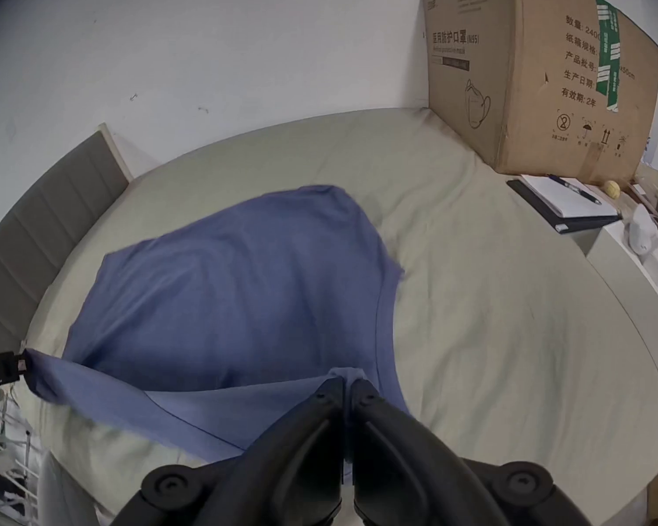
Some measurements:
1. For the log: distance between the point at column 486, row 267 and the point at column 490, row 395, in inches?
Around 6.3 in, point to point.
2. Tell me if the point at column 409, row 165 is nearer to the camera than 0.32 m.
no
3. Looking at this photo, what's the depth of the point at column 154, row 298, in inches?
Estimated at 13.2 in.
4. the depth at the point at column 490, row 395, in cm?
Close to 17.6 cm.
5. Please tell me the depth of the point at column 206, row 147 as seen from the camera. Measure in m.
0.931 m from the camera.
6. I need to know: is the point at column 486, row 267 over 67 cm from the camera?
no
